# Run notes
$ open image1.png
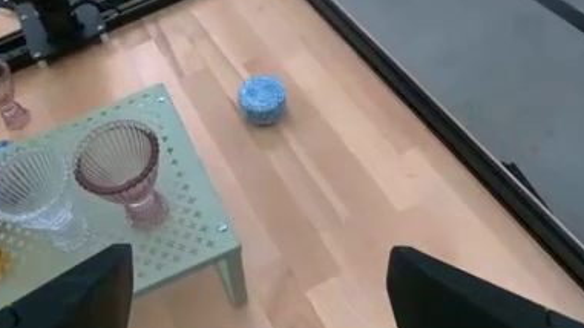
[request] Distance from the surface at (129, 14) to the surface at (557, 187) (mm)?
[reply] 1336
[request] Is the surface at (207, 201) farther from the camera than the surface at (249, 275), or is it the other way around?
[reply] surface at (249, 275)
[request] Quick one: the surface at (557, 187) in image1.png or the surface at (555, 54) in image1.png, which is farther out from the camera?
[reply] surface at (555, 54) in image1.png
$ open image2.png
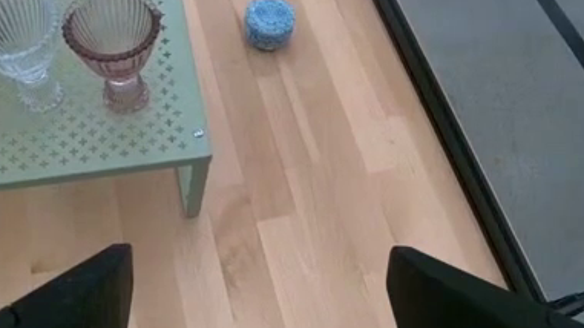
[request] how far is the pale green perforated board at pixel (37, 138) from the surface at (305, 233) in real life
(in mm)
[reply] 284
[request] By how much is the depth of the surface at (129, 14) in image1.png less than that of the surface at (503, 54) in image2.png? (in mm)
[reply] 1126
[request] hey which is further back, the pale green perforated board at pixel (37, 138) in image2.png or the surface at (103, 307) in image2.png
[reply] pale green perforated board at pixel (37, 138) in image2.png
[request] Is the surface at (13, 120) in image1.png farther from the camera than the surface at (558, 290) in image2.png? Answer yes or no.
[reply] no
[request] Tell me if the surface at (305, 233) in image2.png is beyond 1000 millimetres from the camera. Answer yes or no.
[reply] no
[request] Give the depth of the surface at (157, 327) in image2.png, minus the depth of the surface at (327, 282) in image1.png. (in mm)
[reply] -80
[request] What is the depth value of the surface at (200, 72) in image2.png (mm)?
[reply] 606
